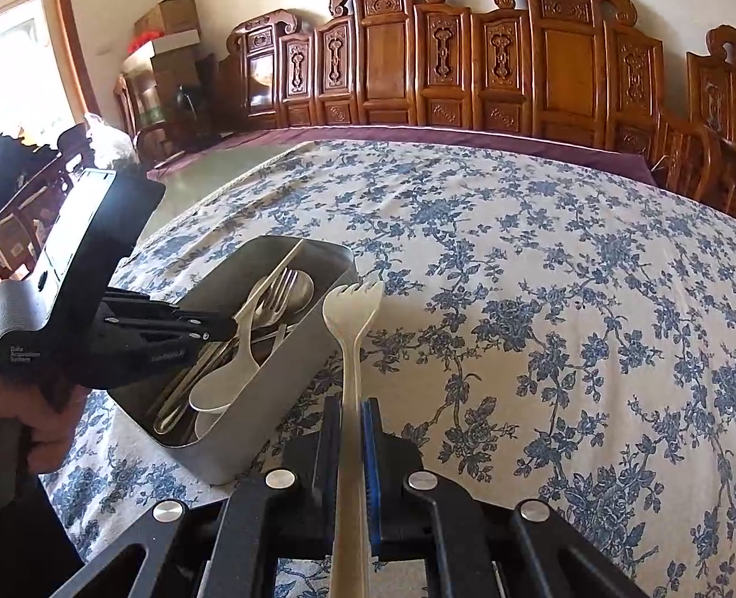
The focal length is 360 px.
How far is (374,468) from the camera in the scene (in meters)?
0.083

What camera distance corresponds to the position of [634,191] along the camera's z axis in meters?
0.462

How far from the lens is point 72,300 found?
0.119m

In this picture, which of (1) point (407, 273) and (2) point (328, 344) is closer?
(2) point (328, 344)

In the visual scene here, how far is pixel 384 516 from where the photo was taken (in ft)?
0.226

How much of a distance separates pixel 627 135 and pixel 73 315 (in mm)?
1360

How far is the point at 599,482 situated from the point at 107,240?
11.57 inches

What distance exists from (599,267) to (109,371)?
1.337 ft

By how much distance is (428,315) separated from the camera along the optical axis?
0.977ft

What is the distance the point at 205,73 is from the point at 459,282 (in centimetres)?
211.9

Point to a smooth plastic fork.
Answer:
[350,371]

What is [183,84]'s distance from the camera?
5.098ft

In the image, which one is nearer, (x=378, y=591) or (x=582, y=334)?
(x=378, y=591)

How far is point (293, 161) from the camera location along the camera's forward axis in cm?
65.8

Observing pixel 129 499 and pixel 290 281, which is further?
pixel 290 281

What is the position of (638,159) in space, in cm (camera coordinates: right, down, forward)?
(87.3, -46.1, 85.6)

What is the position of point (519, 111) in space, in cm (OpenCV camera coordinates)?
(52.5, -65.1, 104.9)

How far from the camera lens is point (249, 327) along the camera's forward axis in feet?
0.894
